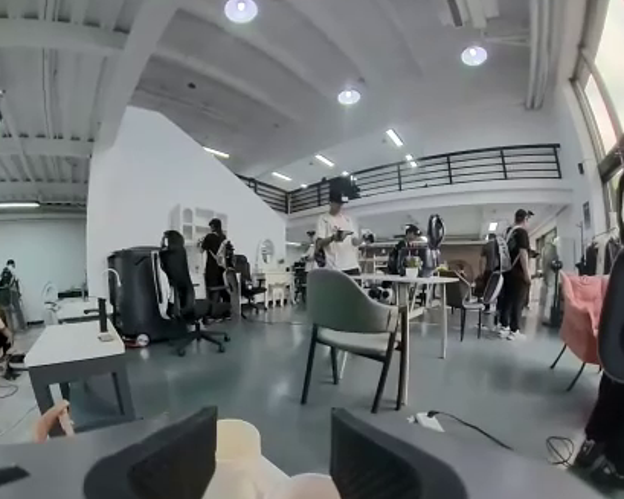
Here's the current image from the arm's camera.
[request] Which has the larger depth value, the surface at (246, 104) or the surface at (150, 296)?
(1) the surface at (150, 296)
(2) the surface at (246, 104)
[reply] (2)
[request] Compare the depth of the surface at (334, 136) and the surface at (345, 235). Which is farther?
(1) the surface at (345, 235)
(2) the surface at (334, 136)
[reply] (2)
[request] Is the surface at (150, 376) out past 300 cm from the camera?
(1) Yes
(2) No
[reply] (2)
[request] Tell me the distance between the camera and the surface at (240, 403).
(1) 454 cm
(2) 109 cm
(3) 926 cm
(4) 223 cm
[reply] (2)
